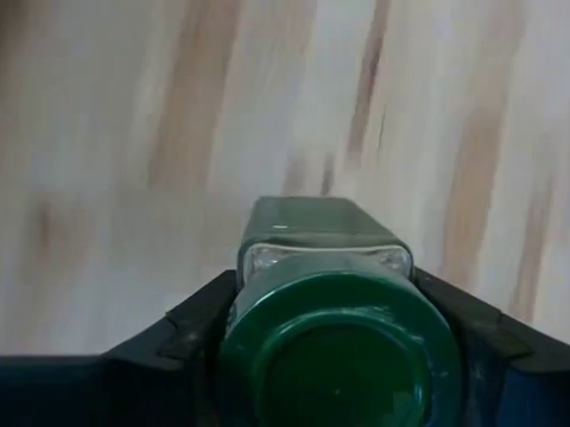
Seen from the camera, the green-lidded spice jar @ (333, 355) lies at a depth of 7 cm.
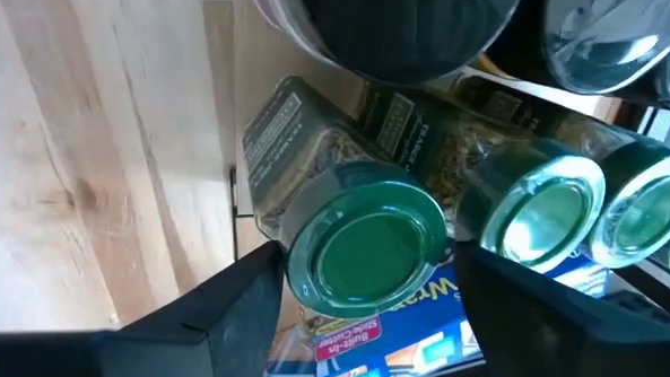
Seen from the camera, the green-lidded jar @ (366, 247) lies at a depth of 10 cm.
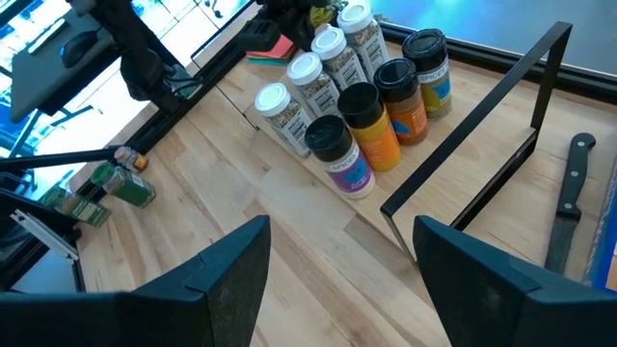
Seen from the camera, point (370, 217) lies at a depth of 37 cm.
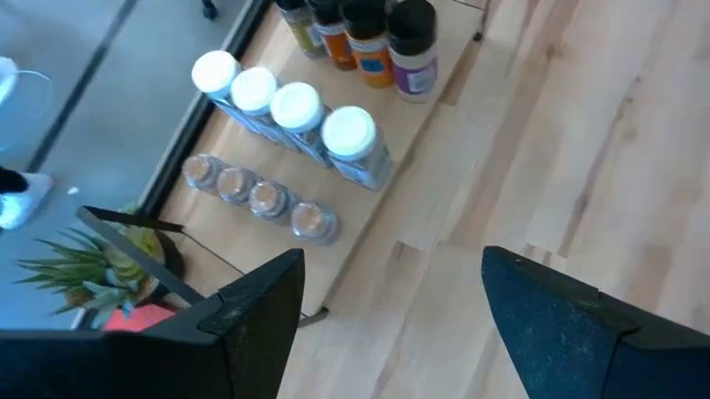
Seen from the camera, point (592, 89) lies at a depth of 42 cm.
